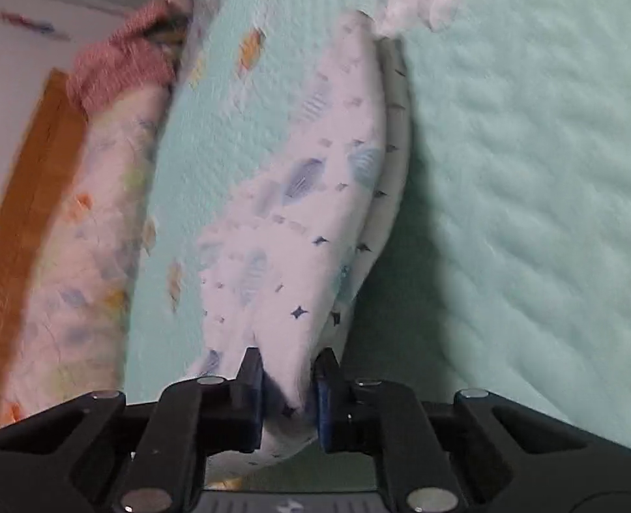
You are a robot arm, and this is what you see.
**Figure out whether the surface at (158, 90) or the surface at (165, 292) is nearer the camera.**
the surface at (165, 292)

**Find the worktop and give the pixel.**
no worktop visible

